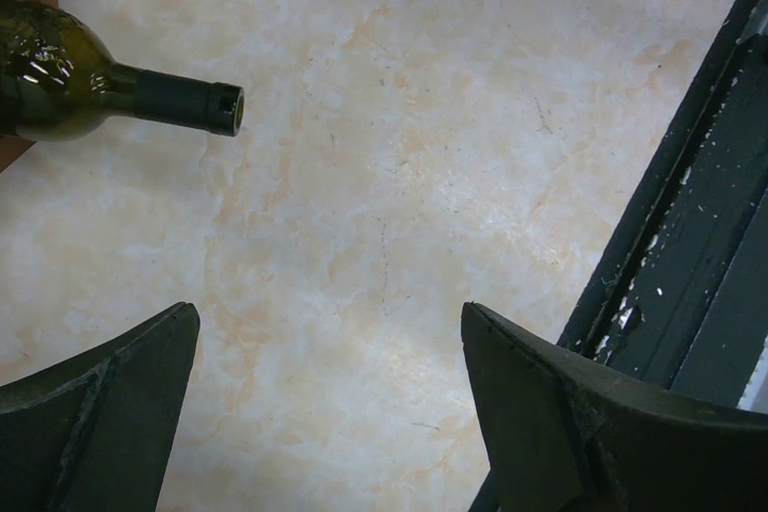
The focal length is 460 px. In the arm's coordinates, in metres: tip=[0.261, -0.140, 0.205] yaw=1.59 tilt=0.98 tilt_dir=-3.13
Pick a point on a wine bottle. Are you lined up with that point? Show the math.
Wine bottle: at (42, 84)
Where the gripper would land, going straight down: (325, 310)
Offset right in the image ≈ -0.152 m
Offset up in the image ≈ 0.120 m
Image right, in the arm's axes = (cos(yaw), sin(yaw)) = (cos(1.59), sin(1.59)) = (-0.019, 1.000)
Image up, in the arm's axes = (-sin(yaw), cos(yaw)) = (-1.000, -0.019)
Move = offset right × image right + offset up × image up = -0.152 × (-0.019, 1.000) + 0.120 × (-1.000, -0.019) = (-0.117, -0.154) m
New position = tip + move = (0.261, -0.140) + (-0.117, -0.154) = (0.144, -0.294) m
Distance to move = √((-0.117)² + (-0.154)²) = 0.193 m
Lined up (within 0.02 m)? 0.193 ≥ 0.02, so no
